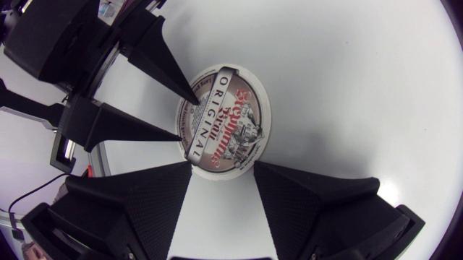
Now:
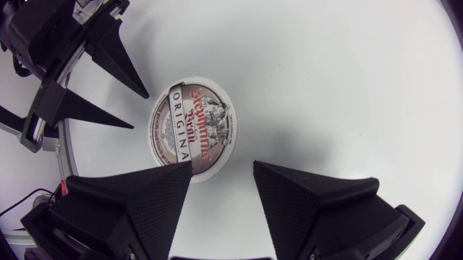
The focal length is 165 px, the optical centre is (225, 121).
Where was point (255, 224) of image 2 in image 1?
hidden
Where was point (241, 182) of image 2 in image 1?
hidden
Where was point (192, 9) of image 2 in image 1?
out of view
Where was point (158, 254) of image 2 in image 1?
on the gripper
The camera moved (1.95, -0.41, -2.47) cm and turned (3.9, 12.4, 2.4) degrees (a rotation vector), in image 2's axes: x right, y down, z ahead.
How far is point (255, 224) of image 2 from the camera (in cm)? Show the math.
Same point in image 1: hidden, so can't triangulate
Estimated depth ≈ 11.6 cm
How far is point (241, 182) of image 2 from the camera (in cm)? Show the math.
Same point in image 1: hidden, so can't triangulate
Estimated depth ≈ 12.6 cm
